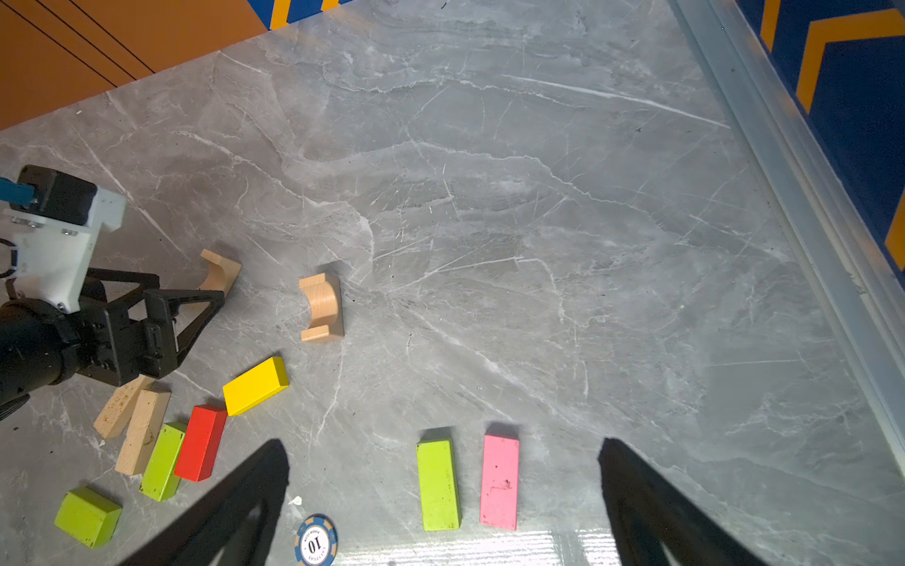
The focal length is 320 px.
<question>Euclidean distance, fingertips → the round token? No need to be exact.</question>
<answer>274 millimetres.</answer>
